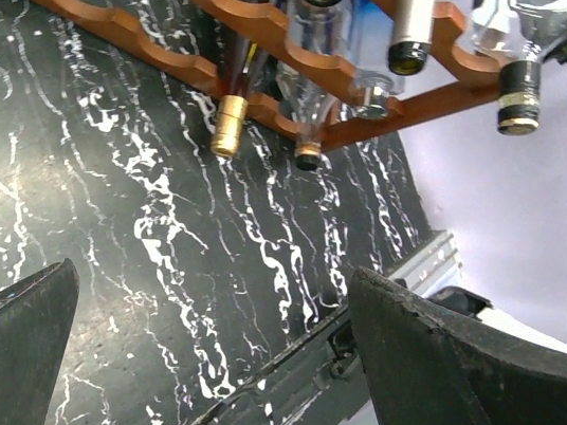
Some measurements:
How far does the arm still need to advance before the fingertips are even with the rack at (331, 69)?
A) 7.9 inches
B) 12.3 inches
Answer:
B
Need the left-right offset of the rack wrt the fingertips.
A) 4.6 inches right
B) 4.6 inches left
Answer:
A
